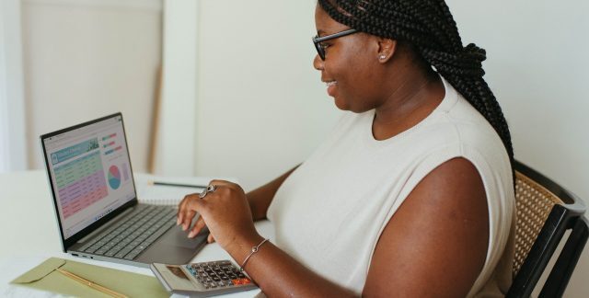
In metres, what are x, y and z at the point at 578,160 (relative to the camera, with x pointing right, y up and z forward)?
(0.87, -0.04, 1.65)

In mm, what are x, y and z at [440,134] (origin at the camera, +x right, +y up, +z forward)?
(254, 25, 942)

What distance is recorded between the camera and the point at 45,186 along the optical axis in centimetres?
146

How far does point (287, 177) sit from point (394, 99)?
46 cm

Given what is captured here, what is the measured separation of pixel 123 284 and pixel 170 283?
99 mm

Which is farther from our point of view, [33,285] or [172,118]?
[172,118]

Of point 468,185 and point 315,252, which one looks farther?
point 315,252

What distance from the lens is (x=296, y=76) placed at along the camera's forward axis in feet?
6.60

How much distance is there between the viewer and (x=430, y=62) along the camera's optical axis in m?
1.01

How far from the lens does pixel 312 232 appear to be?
108cm

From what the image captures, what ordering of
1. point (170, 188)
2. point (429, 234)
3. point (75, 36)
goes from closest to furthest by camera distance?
point (429, 234) → point (170, 188) → point (75, 36)

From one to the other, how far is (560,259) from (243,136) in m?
1.39

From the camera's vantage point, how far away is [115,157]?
4.21 feet

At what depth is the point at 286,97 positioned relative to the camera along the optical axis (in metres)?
2.04

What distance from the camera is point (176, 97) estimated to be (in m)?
2.06

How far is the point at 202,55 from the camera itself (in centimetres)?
205

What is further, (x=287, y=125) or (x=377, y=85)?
(x=287, y=125)

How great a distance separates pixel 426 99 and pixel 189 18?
1.21 m

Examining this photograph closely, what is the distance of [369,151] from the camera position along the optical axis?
110 centimetres

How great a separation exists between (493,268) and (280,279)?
399mm

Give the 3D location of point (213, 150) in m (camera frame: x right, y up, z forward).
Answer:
(-0.32, -0.01, 2.15)

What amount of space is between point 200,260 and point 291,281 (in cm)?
24

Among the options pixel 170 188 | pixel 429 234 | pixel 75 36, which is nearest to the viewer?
pixel 429 234
